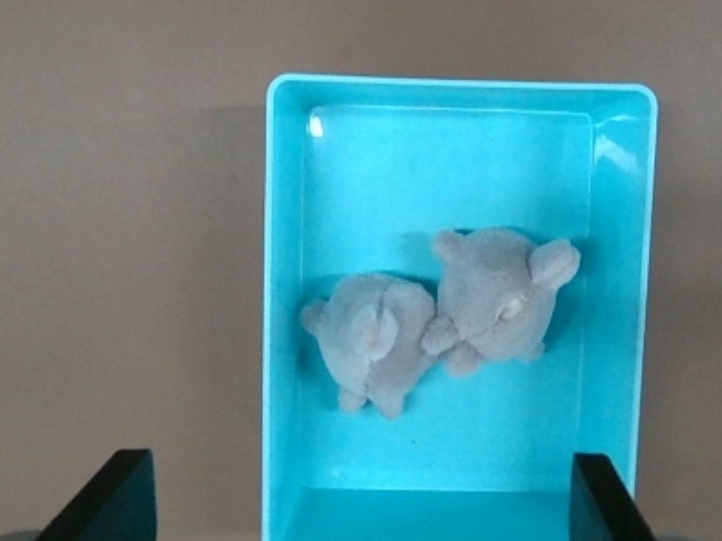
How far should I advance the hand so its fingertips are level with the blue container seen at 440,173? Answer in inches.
15.2 in.

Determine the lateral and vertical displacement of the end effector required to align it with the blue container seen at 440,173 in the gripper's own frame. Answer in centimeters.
Right: 3.5 cm; up: 6.9 cm.

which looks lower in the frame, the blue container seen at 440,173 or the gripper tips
The gripper tips.

